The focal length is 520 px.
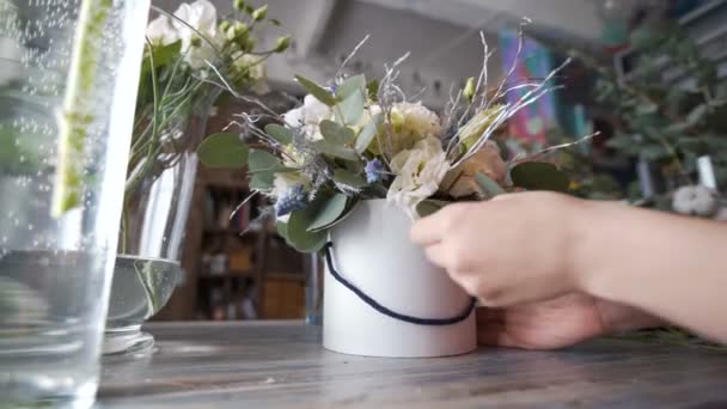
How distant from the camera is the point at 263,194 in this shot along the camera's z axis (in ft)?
1.91

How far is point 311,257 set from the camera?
32.4 inches

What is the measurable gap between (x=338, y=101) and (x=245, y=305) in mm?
3251

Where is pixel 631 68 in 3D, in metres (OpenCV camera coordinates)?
(1.07, -0.54, 2.06)

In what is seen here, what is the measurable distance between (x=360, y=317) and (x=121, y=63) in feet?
1.04

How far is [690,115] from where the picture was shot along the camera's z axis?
125cm

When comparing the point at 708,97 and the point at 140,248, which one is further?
the point at 708,97

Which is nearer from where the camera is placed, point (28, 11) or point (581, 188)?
point (28, 11)

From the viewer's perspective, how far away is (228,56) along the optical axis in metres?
0.63

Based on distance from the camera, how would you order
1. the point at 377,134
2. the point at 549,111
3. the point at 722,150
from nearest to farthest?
the point at 377,134 → the point at 722,150 → the point at 549,111

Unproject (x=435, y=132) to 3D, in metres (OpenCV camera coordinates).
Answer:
(0.08, -0.08, 0.56)

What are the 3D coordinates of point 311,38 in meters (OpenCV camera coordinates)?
(-0.22, -0.72, 2.23)

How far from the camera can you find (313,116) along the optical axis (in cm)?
55

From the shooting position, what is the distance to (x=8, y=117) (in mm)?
334

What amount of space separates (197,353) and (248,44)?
1.21ft

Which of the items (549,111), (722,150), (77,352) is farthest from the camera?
(549,111)

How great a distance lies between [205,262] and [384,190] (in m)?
3.22

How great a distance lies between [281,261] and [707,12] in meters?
2.83

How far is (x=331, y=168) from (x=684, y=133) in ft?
3.70

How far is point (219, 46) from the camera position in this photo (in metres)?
0.62

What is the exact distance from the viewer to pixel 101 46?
363 mm

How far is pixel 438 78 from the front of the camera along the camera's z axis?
2.70 metres
